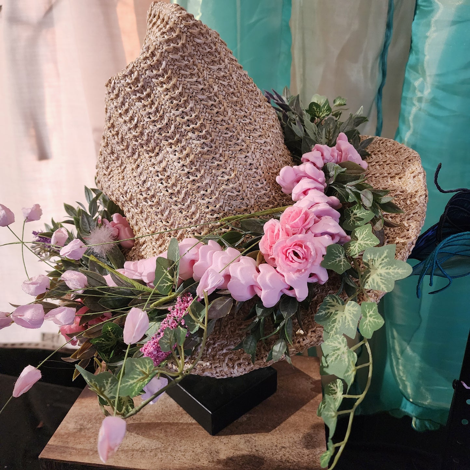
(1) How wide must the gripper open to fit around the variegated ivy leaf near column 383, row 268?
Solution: Close to 4.4 cm.
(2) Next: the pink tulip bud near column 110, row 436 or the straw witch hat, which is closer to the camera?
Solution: Going with the pink tulip bud.
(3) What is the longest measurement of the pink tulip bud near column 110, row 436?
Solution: It's about 4.0 cm long.
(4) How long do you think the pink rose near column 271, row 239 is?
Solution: About 4.6 cm, I think.
